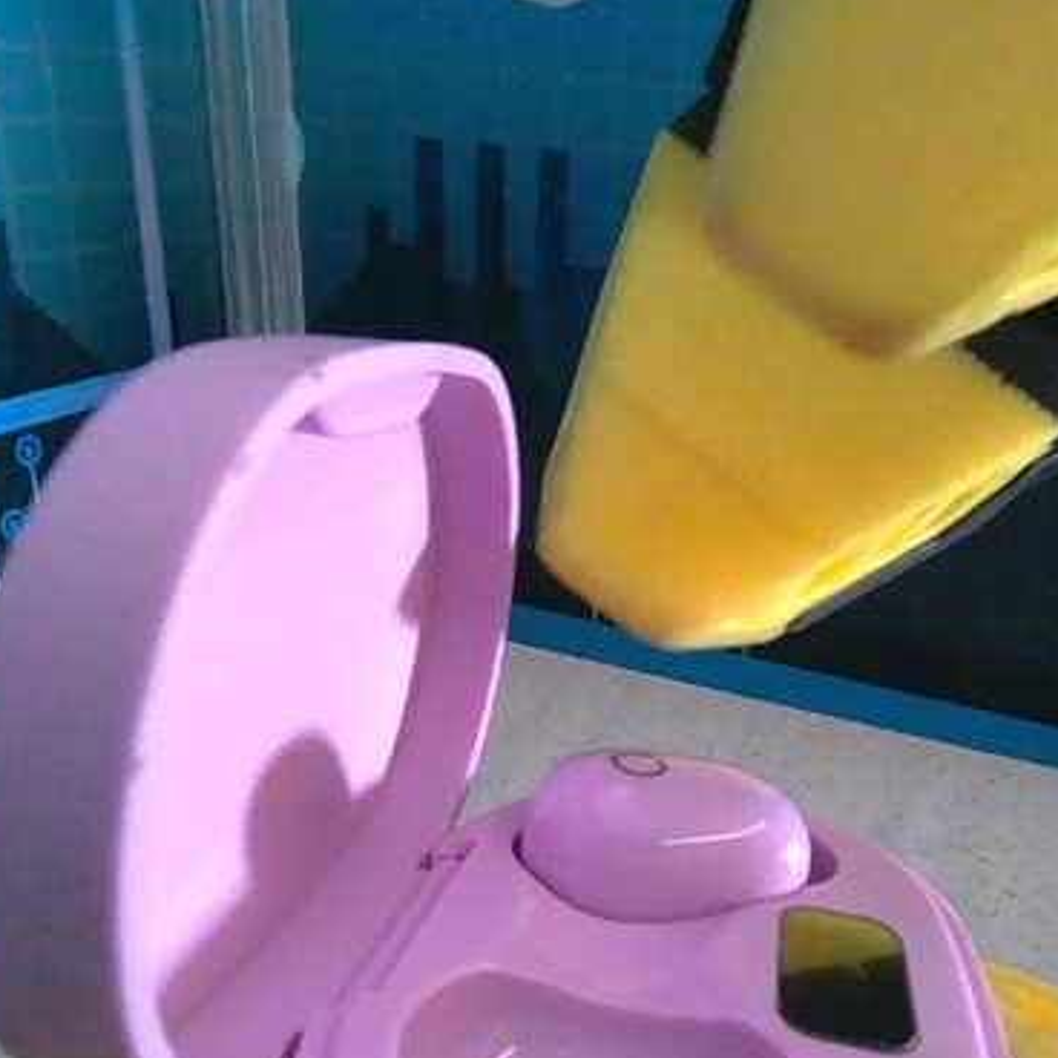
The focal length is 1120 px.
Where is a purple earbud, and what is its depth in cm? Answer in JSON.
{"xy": [633, 835], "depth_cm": 8.8}
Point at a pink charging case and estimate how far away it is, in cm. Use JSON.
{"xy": [633, 1036], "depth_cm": 7.2}
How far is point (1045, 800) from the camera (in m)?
0.603
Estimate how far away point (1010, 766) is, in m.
0.631
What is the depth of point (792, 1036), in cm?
7.1
